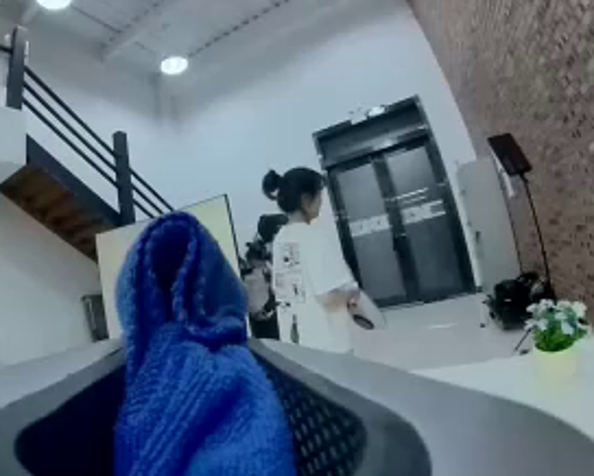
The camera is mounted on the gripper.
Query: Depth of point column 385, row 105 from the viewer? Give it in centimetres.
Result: 556.6 centimetres
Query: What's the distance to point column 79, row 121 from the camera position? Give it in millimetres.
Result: 3384 millimetres
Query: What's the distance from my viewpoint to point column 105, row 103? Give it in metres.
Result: 5.086 metres
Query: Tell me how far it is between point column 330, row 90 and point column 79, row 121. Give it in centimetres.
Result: 440.2 centimetres
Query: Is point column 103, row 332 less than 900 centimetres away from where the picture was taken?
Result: Yes
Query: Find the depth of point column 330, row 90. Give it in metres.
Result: 5.837 metres
